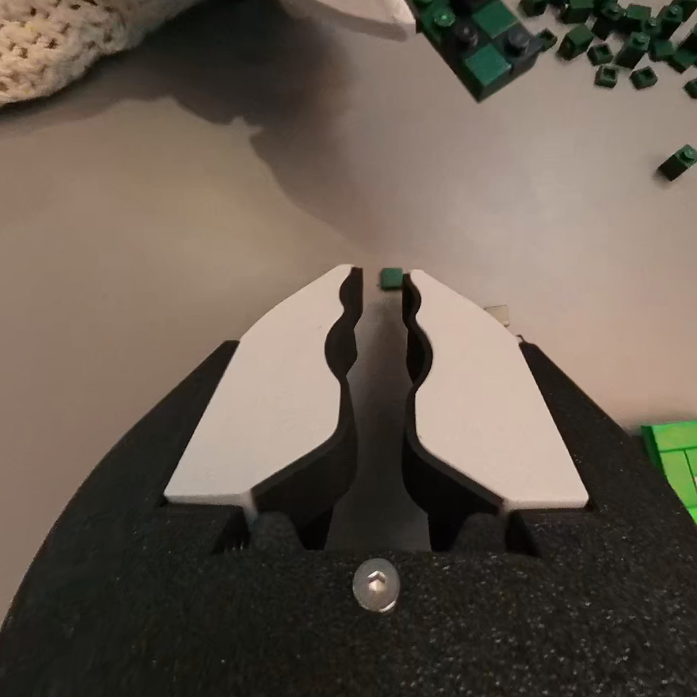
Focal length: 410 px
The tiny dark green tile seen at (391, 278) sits 152 millimeters from the camera.
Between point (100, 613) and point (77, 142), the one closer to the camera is point (100, 613).
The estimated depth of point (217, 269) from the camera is 164 millimeters.
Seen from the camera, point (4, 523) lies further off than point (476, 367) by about 73 millimeters.
